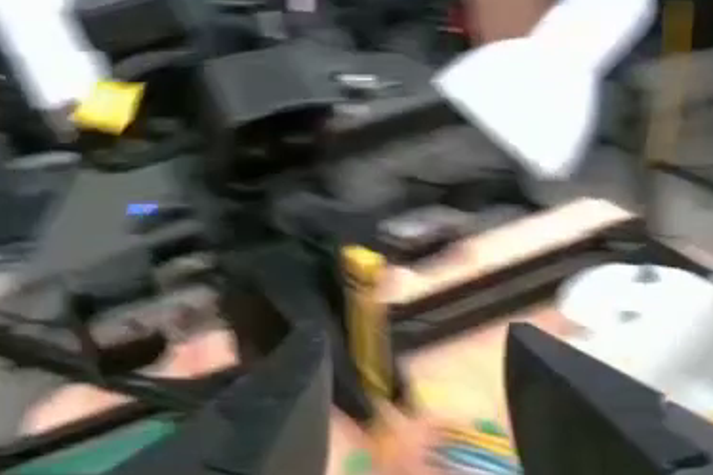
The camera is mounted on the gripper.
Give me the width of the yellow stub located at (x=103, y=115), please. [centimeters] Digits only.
2.7
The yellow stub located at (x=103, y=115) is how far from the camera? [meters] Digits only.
0.275
